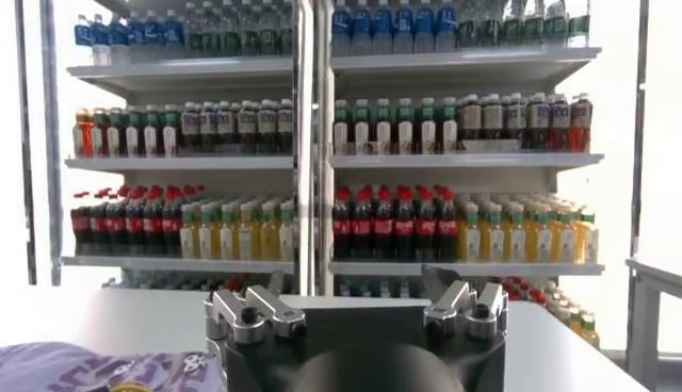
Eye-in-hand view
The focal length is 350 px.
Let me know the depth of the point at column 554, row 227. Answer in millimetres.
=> 1120 millimetres.
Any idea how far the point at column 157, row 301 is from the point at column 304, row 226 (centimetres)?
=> They're about 50.2 centimetres apart.
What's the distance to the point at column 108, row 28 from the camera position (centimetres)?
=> The camera is 131.5 centimetres from the point at column 108, row 28.
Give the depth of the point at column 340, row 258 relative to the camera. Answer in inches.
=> That's 47.6 inches.
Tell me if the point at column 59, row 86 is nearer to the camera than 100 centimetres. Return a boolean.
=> False
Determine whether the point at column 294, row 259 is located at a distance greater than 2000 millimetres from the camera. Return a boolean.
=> False
